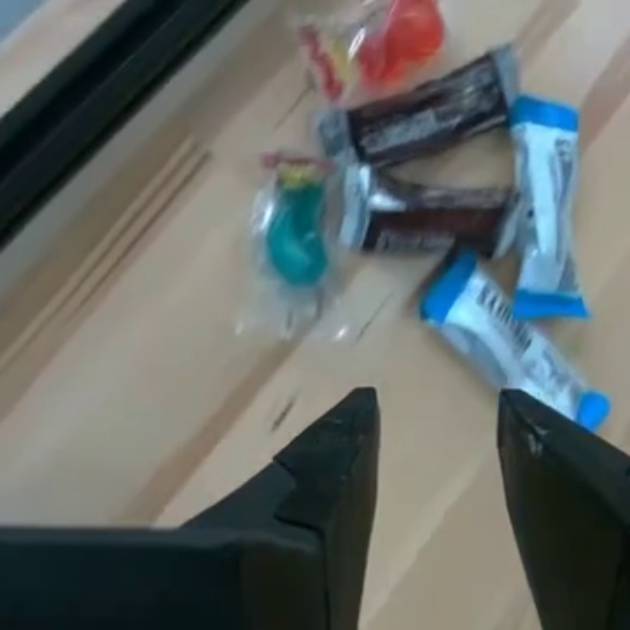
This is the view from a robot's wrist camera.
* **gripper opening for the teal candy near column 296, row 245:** 2 centimeters.
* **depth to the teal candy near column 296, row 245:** 20 centimeters.
